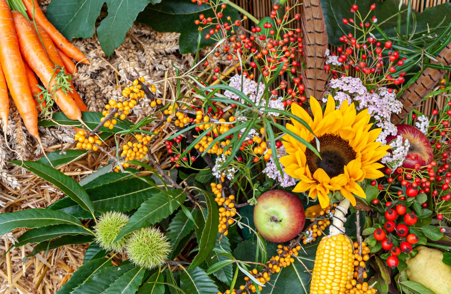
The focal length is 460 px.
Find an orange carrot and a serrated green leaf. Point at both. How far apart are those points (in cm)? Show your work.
Orange carrot: pixel (42, 64), depth ≈ 65.8 cm
Serrated green leaf: pixel (110, 197), depth ≈ 62.2 cm
Gap across the image ≈ 21.6 cm
Depth gap = 65.8 − 62.2 = 3.6 cm
Distance = √(gap across the image² + depth gap²) = √(21.6² + 3.6²) = 21.9 cm
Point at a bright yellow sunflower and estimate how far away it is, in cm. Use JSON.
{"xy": [334, 151], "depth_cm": 57.2}
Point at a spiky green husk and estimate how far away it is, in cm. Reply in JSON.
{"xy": [147, 248], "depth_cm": 57.3}
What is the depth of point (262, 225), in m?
0.59
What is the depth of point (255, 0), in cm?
78.3
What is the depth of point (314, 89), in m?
0.58
